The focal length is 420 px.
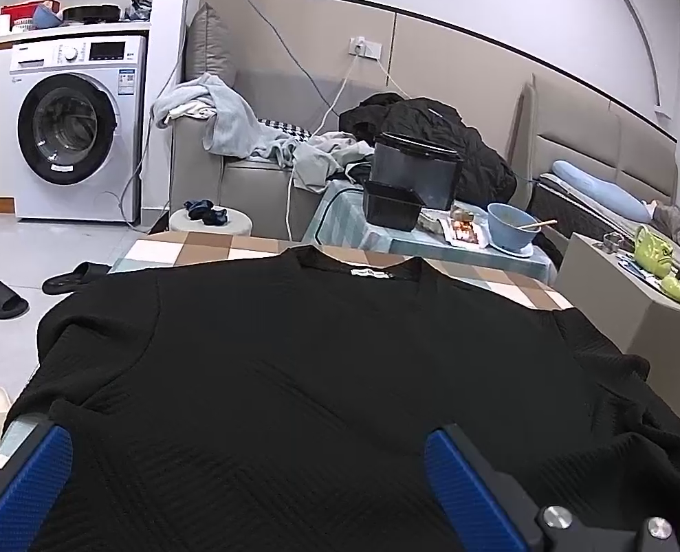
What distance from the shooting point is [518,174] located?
2.769 meters

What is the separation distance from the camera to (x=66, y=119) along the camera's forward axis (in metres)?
1.962

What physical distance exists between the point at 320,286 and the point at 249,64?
2.365 meters

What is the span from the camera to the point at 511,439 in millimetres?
466

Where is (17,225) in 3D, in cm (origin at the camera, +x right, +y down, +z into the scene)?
(-187.2, -34.6, 197.0)

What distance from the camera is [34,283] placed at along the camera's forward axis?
1476 mm

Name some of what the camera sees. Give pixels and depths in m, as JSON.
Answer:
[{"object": "checked table", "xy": [191, 250], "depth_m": 0.735}]

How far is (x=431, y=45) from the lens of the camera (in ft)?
8.653

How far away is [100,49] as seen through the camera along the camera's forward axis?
1.809 meters

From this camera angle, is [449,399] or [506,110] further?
[506,110]

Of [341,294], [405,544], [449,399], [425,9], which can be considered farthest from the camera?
[425,9]

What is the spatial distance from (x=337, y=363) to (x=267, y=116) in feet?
8.010

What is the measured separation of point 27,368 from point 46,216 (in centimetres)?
145.2

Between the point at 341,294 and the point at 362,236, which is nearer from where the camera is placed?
the point at 341,294

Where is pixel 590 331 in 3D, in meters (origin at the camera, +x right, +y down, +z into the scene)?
(0.523, 0.099, 0.757)

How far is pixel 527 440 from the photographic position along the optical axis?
18.40 inches

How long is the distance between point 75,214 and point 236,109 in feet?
3.774

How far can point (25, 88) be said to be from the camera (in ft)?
5.807
